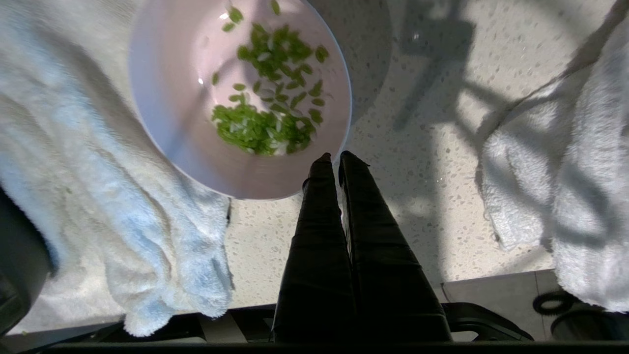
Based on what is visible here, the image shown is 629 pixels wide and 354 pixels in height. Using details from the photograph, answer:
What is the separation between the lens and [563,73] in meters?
0.16

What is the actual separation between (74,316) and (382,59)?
46.5cm

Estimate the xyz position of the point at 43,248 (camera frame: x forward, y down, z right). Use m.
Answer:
(0.270, 0.058, -0.234)

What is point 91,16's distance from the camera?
173 mm

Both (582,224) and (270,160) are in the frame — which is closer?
(582,224)

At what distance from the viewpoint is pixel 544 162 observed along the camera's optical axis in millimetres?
159

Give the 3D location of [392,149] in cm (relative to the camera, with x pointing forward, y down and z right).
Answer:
(19.9, -2.0, 4.9)

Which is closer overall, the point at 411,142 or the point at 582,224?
the point at 582,224

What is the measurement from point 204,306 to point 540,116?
0.28m

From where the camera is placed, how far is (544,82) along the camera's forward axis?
0.528ft

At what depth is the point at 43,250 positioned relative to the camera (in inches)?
10.63

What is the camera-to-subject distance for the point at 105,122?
18.7 centimetres

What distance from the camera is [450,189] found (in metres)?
0.20

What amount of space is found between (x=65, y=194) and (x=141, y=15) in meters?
0.19

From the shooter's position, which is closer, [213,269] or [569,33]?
[569,33]

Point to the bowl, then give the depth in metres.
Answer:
[186,113], 0.193 metres

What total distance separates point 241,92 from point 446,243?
0.582 feet

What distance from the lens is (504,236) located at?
0.18m
